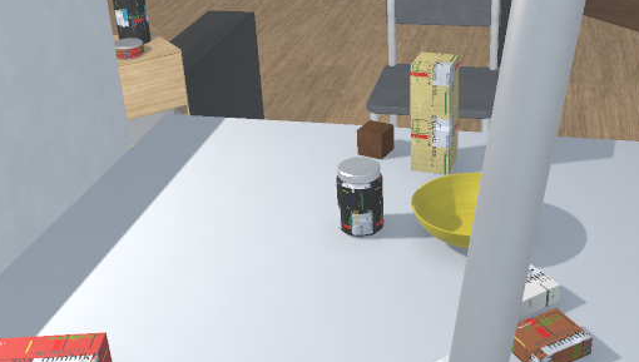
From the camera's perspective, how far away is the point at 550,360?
100.0 centimetres

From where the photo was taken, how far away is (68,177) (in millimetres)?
1612

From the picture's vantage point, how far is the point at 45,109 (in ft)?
4.996

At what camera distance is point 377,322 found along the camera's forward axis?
111.6cm

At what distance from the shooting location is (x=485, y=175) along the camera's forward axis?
24.85 inches

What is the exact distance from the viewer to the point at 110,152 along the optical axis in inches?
69.21

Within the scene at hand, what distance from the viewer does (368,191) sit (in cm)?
126.0

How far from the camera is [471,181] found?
53.17 inches

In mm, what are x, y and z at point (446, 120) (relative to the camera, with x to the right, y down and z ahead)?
(214, -101, 1415)

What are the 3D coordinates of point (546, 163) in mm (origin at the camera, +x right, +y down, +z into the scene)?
(167, -13, 614)

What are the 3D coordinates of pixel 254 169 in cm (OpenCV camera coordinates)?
(-11.4, -2.1, 152.3)

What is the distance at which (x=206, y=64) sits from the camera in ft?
9.405
